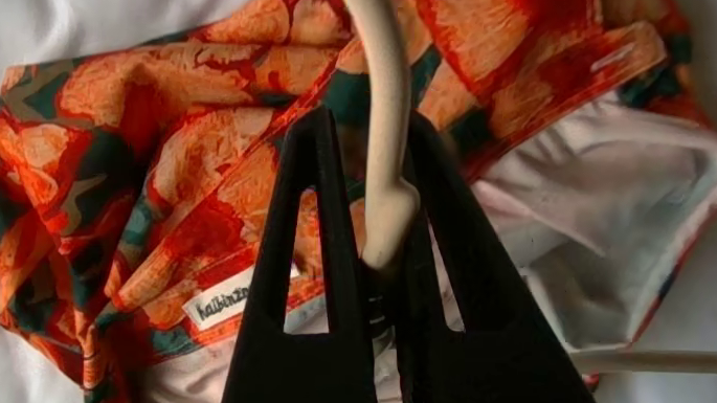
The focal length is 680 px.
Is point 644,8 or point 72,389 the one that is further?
point 72,389

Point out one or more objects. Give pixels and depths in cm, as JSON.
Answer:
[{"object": "shirt", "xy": [151, 128], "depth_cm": 30.5}]

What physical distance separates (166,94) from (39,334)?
0.447ft

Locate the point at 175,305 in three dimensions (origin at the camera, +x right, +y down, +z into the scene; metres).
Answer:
(-0.083, 0.046, 0.300)

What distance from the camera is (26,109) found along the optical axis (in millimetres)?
298

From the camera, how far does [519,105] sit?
304 millimetres

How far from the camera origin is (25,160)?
0.297m

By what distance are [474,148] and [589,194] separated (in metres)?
0.061

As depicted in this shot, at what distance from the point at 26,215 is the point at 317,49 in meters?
0.161

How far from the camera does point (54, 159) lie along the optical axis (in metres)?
0.294

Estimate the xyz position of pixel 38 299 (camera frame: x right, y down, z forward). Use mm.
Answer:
(-157, 48, 321)

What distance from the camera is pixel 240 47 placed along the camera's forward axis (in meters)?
0.300

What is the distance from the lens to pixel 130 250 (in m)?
0.304

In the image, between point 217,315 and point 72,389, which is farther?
point 72,389

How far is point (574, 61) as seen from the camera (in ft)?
0.987

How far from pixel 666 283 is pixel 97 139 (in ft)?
0.864

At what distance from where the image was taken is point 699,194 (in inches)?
12.44
